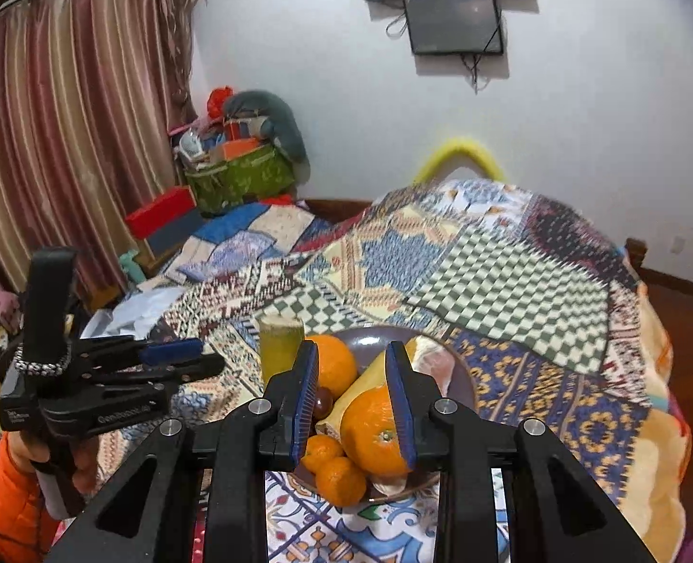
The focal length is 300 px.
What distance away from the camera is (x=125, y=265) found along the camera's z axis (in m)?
1.36

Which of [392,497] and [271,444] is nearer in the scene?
[271,444]

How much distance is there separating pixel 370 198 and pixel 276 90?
2.788 feet

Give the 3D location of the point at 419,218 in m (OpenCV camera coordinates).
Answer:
(0.124, -0.106, 0.486)

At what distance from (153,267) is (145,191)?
87.0 centimetres

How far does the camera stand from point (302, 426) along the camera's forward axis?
0.08 meters

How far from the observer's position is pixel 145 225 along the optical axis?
0.90 m

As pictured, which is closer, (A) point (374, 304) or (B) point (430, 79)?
(A) point (374, 304)

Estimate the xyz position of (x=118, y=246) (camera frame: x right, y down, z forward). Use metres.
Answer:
(-1.376, -0.211, 1.394)

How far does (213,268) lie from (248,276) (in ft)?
1.44

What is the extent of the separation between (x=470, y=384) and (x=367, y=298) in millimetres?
189

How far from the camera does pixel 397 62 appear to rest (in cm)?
105.0

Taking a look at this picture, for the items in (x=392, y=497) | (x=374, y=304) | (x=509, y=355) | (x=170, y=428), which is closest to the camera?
(x=170, y=428)

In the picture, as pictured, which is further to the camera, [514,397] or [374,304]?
[374,304]

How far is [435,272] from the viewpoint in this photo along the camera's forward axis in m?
0.40

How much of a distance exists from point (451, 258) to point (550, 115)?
1039 mm

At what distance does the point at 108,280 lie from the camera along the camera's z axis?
1365mm

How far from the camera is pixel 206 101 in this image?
165.1cm

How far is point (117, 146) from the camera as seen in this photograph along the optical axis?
1218 mm

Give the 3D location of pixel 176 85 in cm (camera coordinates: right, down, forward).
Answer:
(-113.2, -130.0, 140.4)

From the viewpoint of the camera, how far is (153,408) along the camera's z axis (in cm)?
12.7

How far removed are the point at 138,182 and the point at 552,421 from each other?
1.99 meters

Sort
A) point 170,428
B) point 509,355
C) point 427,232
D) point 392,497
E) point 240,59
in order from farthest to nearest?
point 240,59 → point 427,232 → point 509,355 → point 392,497 → point 170,428
